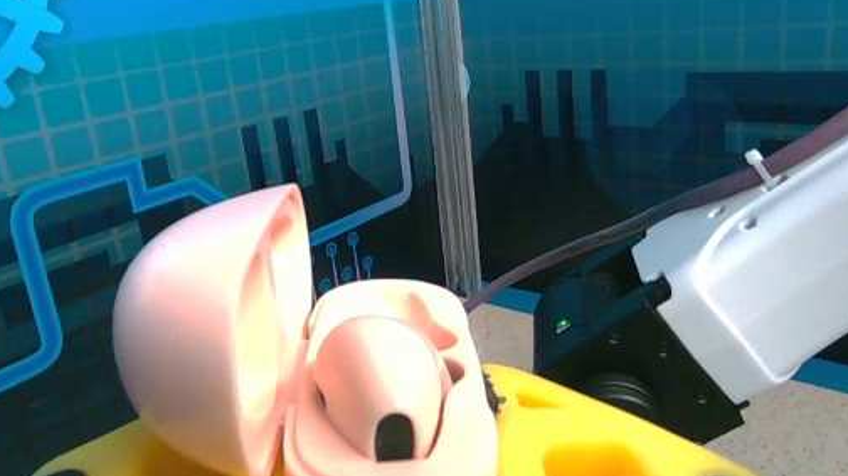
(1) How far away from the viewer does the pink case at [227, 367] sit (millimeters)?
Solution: 59 millimeters.
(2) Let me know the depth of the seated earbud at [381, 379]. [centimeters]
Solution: 6.2 centimeters.
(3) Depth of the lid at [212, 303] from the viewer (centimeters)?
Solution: 6.2 centimeters.
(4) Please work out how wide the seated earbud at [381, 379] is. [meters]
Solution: 0.013 meters.
